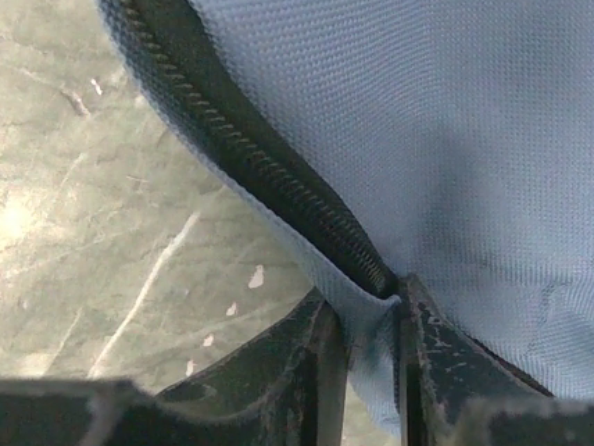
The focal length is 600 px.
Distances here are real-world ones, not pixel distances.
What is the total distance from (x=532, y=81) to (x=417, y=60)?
0.102 ft

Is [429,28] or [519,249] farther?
[519,249]

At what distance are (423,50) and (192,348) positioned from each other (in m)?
0.10

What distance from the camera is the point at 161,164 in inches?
5.72

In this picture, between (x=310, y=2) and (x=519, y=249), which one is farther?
(x=519, y=249)

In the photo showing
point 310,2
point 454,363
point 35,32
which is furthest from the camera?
point 35,32

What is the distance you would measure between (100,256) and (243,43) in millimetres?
69

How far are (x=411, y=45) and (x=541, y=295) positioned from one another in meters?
0.08

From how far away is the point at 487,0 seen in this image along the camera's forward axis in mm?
126

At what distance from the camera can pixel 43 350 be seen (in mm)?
155

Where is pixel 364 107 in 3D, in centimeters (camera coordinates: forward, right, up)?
(12.3, 1.4, 2.4)

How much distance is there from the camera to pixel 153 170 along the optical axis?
0.477 feet

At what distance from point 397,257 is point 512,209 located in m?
0.03

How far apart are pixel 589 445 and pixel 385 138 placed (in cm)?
10.4

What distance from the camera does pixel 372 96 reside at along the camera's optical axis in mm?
123

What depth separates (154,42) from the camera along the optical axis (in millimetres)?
99

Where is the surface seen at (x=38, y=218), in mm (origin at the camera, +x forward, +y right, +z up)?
(143, -56, 1)

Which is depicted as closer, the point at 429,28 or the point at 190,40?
the point at 190,40

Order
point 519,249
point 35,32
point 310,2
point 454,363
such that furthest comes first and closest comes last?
point 519,249
point 35,32
point 310,2
point 454,363

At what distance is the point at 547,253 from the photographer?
15.1cm

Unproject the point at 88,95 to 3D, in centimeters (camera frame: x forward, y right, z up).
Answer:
(13.6, -4.4, 2.7)

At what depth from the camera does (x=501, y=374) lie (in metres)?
0.08

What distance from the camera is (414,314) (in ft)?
0.36
